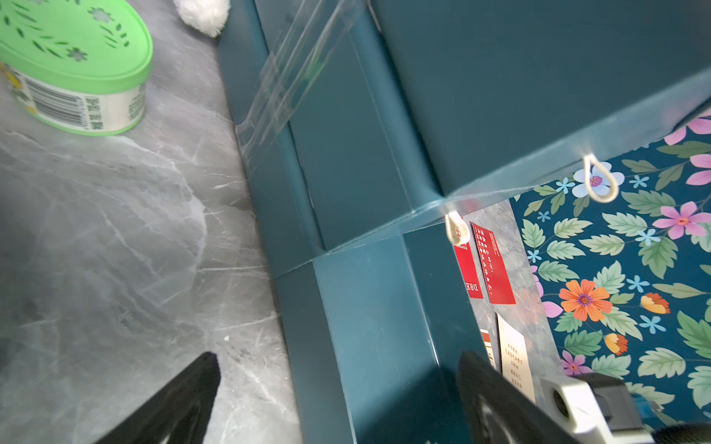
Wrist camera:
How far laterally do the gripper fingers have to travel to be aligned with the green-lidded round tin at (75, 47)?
Around 0.137 meters left.
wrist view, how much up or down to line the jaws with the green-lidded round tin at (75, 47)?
0.107 meters up in the tool frame.
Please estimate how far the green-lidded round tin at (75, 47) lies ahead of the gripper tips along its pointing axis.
The green-lidded round tin at (75, 47) is 0.088 meters ahead.
